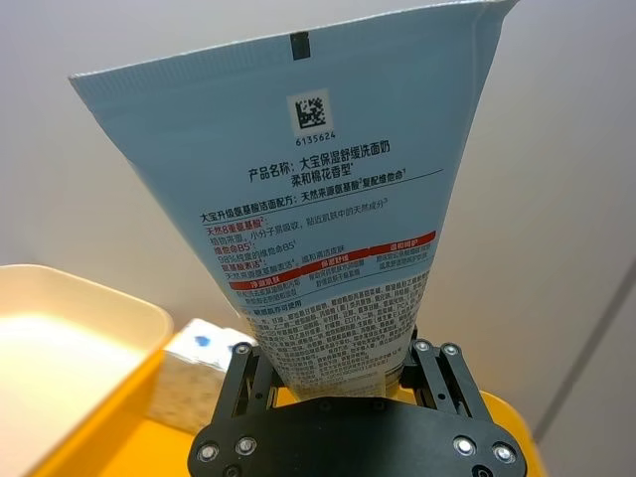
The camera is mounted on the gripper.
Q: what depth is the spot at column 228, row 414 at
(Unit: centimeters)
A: Roughly 12.4 cm from the viewpoint.
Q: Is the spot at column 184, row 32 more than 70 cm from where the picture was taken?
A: no
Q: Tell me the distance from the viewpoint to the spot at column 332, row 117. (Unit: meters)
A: I'd estimate 0.073 m.
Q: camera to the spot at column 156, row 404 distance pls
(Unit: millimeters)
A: Close to 403 mm.
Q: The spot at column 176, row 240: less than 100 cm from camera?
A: yes
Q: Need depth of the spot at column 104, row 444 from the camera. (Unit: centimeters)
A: Roughly 34.5 cm from the viewpoint.
